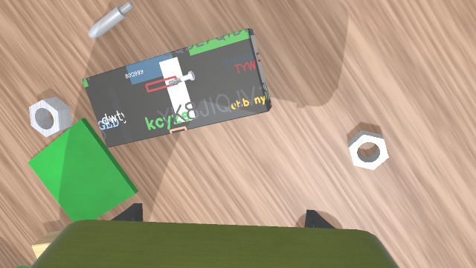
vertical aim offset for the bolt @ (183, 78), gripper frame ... Up 6.3 cm
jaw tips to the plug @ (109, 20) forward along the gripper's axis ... 13.3 cm
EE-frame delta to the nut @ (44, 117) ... Left 18.1 cm, up 1.7 cm, forward 15.7 cm
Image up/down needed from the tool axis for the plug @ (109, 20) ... Up
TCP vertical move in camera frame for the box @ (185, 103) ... Up
